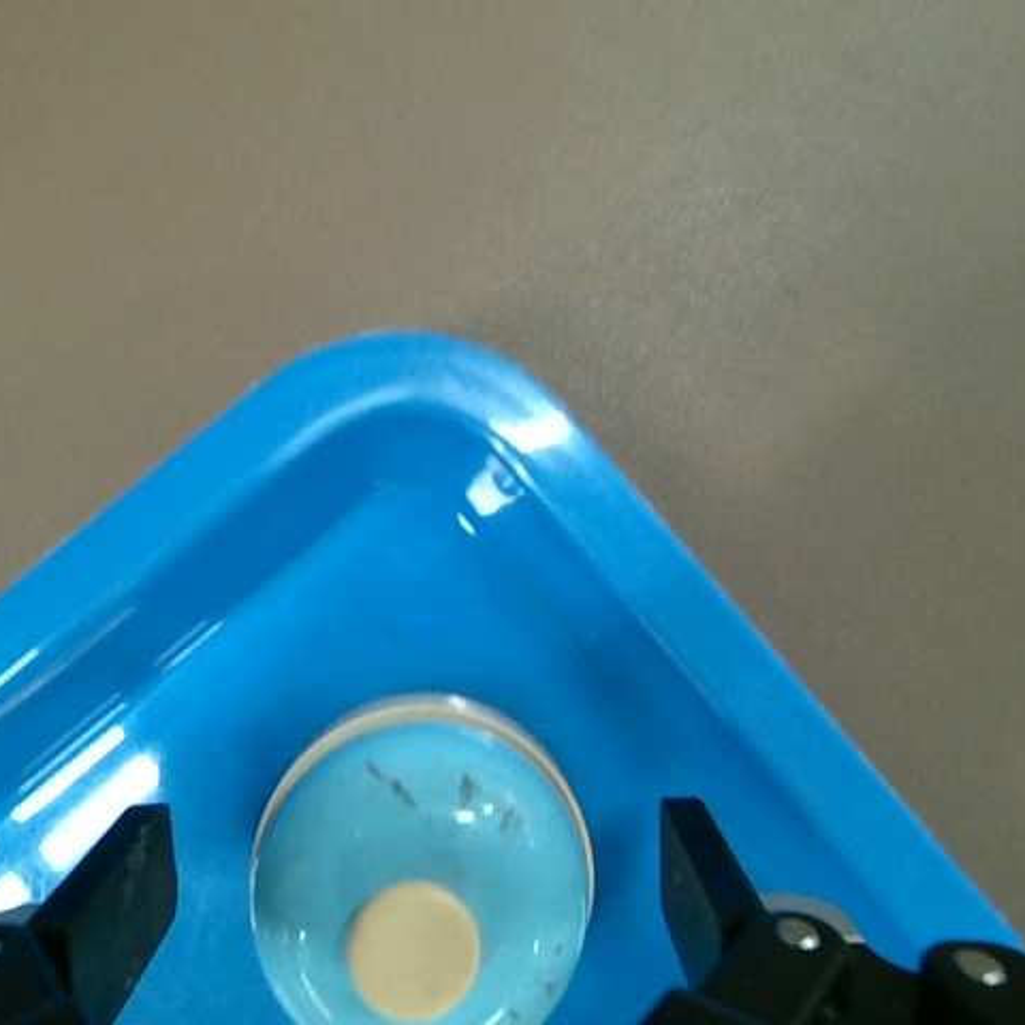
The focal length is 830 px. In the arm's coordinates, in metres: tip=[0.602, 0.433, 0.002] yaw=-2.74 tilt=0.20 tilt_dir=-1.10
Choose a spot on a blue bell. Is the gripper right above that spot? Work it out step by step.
Blue bell: at (421, 863)
Going straight down, the gripper lands at: (415, 816)
Offset right in the picture ~ 0.004 m
Offset up in the picture ~ 0.001 m
Picture right, in the arm's axes = (cos(yaw), sin(yaw)) = (cos(-2.74), sin(-2.74)) = (-0.920, -0.391)
Picture up, in the arm's axes = (-sin(yaw), cos(yaw)) = (0.391, -0.920)
Move = offset right * picture right + offset up * picture up = 0.004 * (-0.920, -0.391) + 0.001 * (0.391, -0.920) = (-0.003, -0.002) m
Goal = tip + move = (0.602, 0.433) + (-0.003, -0.002) = (0.599, 0.431) m
Length of the move = sqrt((-0.003)**2 + (-0.002)**2) = 0.004 m
Lined up (within 0.02 m)? 0.004 < 0.02, so yes
